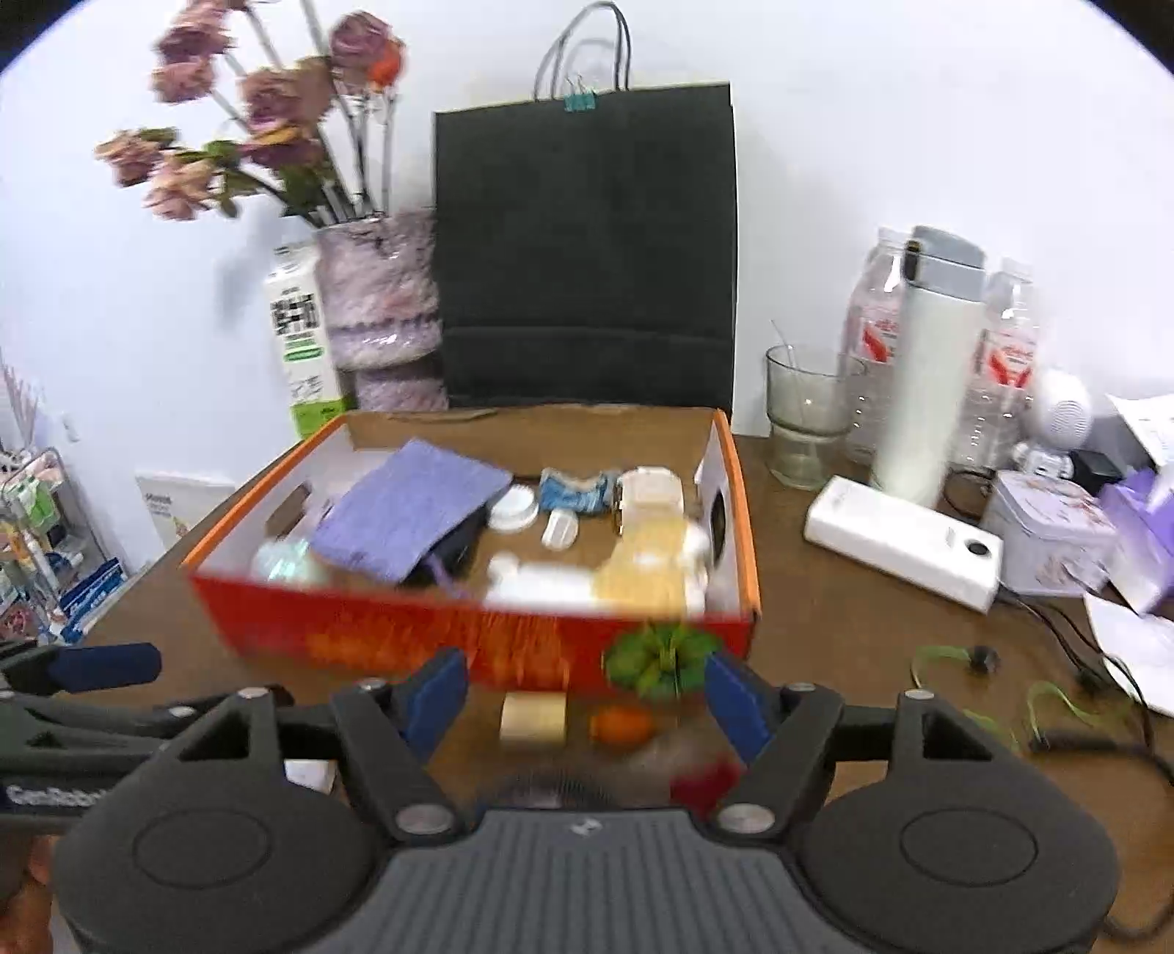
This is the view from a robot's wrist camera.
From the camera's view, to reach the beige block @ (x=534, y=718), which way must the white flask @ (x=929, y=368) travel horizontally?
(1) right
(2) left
2
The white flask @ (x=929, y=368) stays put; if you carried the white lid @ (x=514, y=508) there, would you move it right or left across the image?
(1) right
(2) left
1
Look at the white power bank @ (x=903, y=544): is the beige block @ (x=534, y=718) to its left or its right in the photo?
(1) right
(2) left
2
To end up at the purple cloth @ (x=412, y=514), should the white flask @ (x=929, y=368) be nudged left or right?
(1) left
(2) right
1
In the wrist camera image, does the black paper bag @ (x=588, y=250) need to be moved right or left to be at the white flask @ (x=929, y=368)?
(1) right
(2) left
1
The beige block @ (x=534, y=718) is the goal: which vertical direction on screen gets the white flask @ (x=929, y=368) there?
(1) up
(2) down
2
